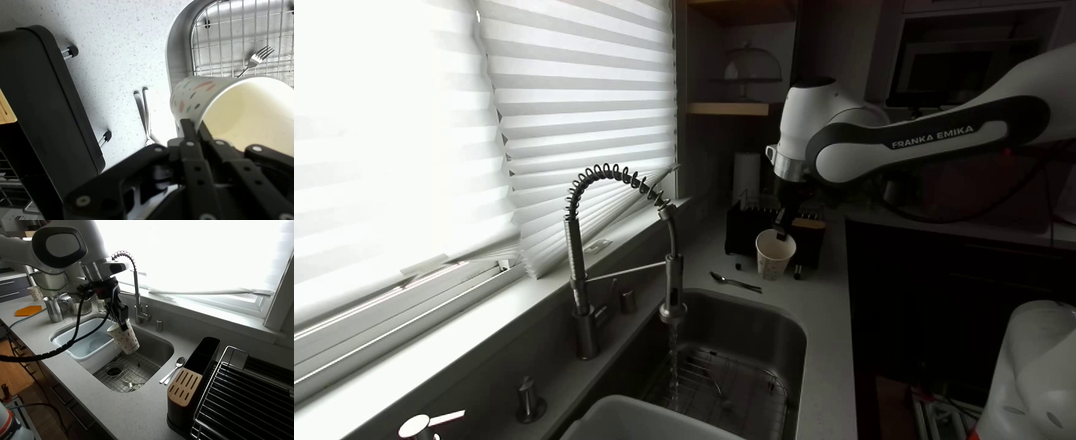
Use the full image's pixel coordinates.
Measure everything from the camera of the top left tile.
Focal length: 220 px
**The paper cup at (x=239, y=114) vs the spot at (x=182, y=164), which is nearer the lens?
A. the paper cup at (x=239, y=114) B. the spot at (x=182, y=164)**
B. the spot at (x=182, y=164)

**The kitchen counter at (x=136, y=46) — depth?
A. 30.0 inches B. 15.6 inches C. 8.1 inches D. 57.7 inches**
B. 15.6 inches

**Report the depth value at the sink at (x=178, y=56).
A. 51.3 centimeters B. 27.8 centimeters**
A. 51.3 centimeters

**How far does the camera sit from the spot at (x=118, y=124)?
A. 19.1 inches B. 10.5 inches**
A. 19.1 inches

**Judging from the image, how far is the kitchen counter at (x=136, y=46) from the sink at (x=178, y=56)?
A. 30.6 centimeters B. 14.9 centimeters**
B. 14.9 centimeters

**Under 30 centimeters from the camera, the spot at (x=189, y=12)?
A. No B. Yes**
A. No

